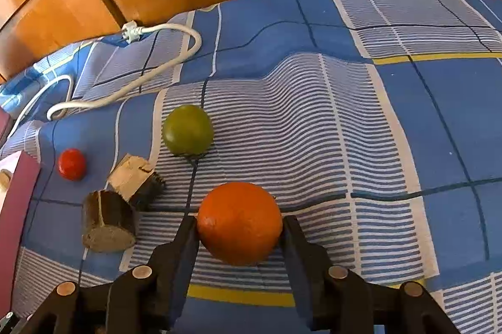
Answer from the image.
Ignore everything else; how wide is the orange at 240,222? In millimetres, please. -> 37 mm
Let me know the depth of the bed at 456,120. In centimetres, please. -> 12.1 cm
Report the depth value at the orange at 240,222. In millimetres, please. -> 103 mm
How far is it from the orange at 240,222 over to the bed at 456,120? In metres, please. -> 0.147 m
